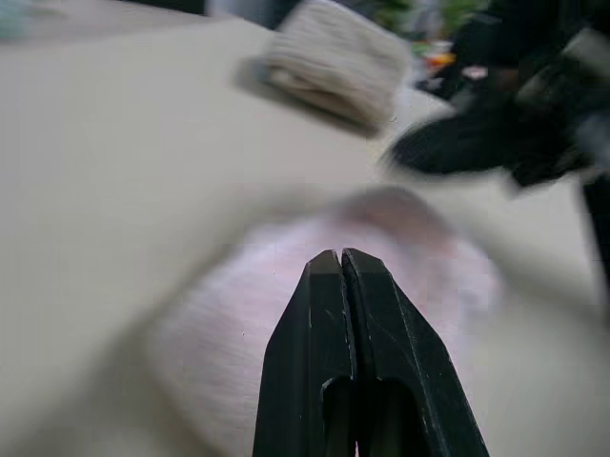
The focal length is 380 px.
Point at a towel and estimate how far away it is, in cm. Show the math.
Position in the image: (331, 57)
Opposite edges: (278, 32), (397, 87)
Size in pixels = √((397 - 278)² + (87 - 32)²) = 131 px
Actual size ≈ 14.9 cm
Distance = focal length · actual size / size in pixels = 380 · 14.9 / 131 = 43.2 cm
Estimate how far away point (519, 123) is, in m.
0.175
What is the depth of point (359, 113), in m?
0.409
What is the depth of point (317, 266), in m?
0.082
